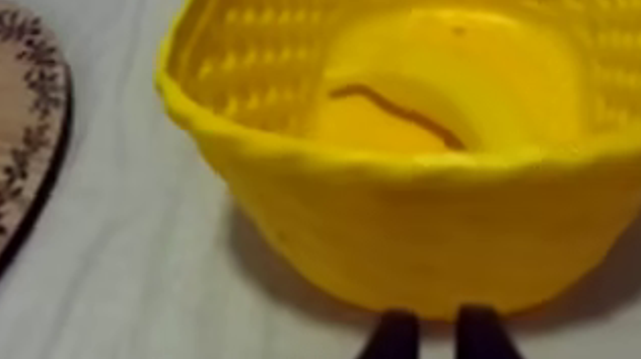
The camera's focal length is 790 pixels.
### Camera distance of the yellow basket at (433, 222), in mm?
225

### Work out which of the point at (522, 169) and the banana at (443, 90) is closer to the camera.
point at (522, 169)

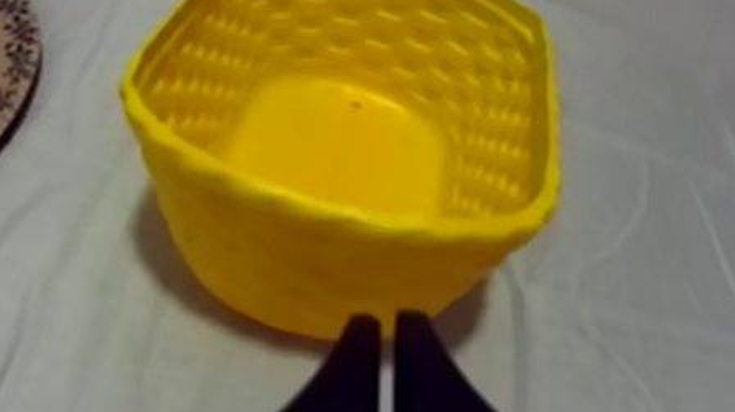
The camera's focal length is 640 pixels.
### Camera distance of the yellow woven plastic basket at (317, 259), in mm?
229

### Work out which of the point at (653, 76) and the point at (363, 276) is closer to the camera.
point at (363, 276)

